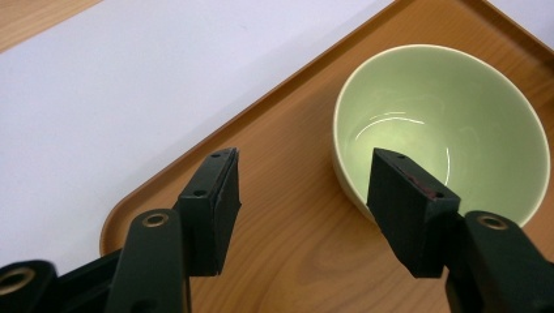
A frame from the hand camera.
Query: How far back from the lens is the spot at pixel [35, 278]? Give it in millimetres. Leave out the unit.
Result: 55
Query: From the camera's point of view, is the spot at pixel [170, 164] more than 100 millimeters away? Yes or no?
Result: yes
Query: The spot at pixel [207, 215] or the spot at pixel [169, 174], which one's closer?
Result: spot at pixel [207, 215]
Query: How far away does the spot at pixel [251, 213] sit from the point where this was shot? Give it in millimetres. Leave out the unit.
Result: 202
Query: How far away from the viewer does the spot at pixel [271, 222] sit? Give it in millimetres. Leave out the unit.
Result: 201
